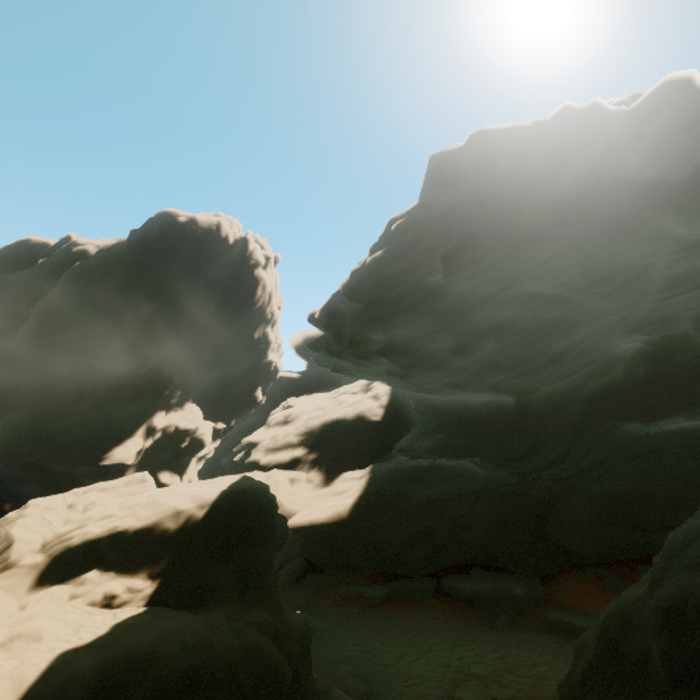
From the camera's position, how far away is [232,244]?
45.6 metres

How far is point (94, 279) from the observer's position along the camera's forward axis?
37231 millimetres

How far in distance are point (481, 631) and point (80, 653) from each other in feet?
54.0

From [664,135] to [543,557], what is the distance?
19.2m

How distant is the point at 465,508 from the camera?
2260 centimetres

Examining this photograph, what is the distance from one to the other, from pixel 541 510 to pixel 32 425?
34.0 m

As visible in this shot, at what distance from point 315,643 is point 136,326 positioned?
29704 millimetres

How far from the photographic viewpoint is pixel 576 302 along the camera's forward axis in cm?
1576

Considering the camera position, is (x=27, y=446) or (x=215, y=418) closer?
(x=27, y=446)

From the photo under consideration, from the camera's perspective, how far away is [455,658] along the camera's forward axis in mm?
16221

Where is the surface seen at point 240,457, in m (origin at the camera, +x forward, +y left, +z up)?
(42.04, 10.82, -10.72)

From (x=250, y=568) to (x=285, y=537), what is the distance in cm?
271

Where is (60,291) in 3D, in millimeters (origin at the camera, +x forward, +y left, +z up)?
(37672, 24643, 4855)

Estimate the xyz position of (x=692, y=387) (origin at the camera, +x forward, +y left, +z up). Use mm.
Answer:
(19731, -16660, -1820)

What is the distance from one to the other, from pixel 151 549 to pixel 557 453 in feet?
63.1

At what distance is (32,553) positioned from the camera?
11945mm

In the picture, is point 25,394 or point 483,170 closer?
point 483,170

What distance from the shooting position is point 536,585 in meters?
20.3

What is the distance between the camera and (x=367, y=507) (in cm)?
2595

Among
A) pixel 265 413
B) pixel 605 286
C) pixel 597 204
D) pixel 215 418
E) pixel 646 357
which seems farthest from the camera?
pixel 265 413

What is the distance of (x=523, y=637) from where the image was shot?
17.5 meters

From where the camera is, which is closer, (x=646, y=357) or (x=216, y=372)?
(x=646, y=357)

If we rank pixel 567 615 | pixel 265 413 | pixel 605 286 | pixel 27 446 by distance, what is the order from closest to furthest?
pixel 605 286 → pixel 567 615 → pixel 27 446 → pixel 265 413
